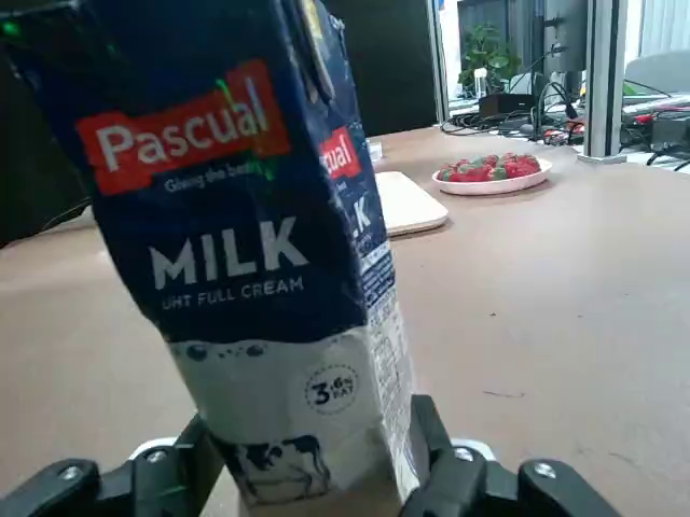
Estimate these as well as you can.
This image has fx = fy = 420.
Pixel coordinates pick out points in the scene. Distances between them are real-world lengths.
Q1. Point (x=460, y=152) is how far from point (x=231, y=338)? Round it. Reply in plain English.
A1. The vector from point (x=231, y=338) to point (x=460, y=152) has a length of 39 in.

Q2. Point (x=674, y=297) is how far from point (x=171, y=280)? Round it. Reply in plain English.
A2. The vector from point (x=171, y=280) to point (x=674, y=297) has a length of 13 in.

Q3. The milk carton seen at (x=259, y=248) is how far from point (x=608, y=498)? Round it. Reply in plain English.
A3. The vector from point (x=608, y=498) to the milk carton seen at (x=259, y=248) has a length of 7 in.

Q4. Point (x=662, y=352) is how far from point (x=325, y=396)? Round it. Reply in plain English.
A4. The vector from point (x=325, y=396) to point (x=662, y=352) has a length of 9 in.

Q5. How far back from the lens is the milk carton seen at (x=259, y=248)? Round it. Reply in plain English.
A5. Seen from the camera, the milk carton seen at (x=259, y=248) lies at a depth of 3 in.

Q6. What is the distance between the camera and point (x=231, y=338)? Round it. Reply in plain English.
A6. The camera is separated from point (x=231, y=338) by 3 in.

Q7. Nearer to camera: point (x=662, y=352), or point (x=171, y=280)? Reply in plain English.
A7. For point (x=662, y=352) versus point (x=171, y=280), closer to the camera is point (x=171, y=280).

